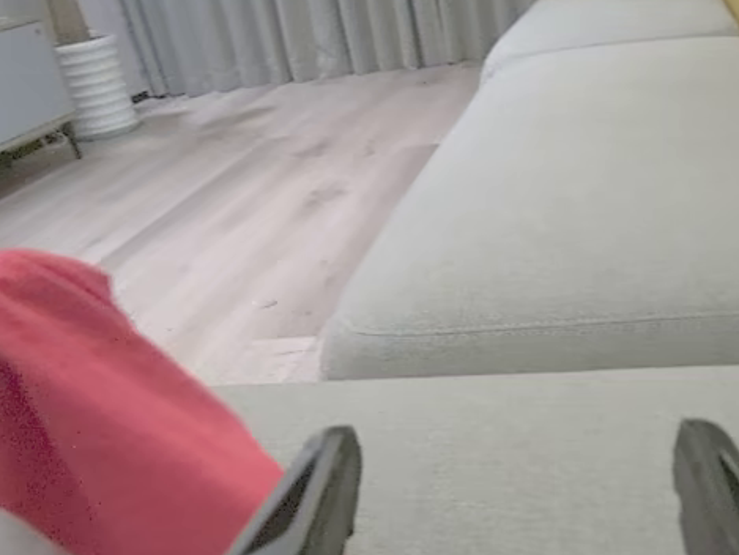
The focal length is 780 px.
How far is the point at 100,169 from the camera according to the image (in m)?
3.021

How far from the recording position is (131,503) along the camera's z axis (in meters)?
0.186

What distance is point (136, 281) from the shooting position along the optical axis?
1901mm

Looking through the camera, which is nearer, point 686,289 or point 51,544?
point 51,544

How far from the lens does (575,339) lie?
0.598 meters

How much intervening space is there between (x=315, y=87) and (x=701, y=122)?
9.997ft

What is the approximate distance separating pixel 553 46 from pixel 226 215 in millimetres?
992

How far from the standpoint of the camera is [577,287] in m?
0.624

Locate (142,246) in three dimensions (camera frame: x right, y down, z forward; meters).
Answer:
(-0.567, -0.068, 2.136)

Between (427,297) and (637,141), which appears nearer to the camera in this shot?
(427,297)

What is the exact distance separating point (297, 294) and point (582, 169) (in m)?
0.908

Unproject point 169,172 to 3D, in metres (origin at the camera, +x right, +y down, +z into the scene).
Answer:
(-0.646, -0.333, 2.794)

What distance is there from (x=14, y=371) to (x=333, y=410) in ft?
1.010

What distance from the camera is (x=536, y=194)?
30.83 inches

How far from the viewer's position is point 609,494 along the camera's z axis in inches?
13.40

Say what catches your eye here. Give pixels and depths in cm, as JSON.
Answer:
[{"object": "pale wood floor", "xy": [237, 182], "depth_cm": 252.9}, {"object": "white ribbed pot", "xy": [101, 84], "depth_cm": 346.6}]

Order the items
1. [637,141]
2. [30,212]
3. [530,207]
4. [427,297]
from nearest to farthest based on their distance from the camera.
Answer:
[427,297]
[530,207]
[637,141]
[30,212]

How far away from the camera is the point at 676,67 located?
1.227 metres
